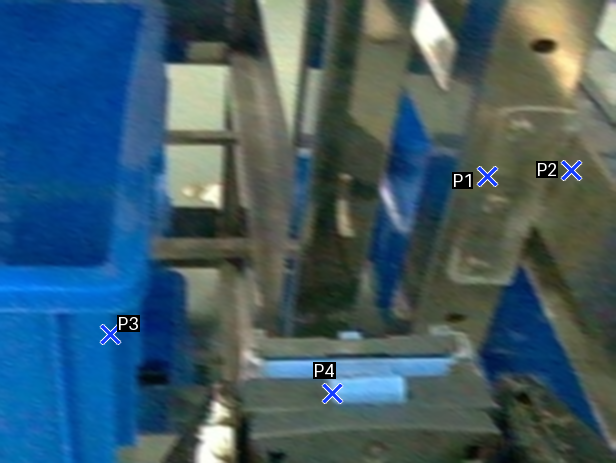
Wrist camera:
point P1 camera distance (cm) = 45
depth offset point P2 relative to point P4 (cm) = 42
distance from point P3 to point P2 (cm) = 28
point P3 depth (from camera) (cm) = 41
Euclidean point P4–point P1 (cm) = 37
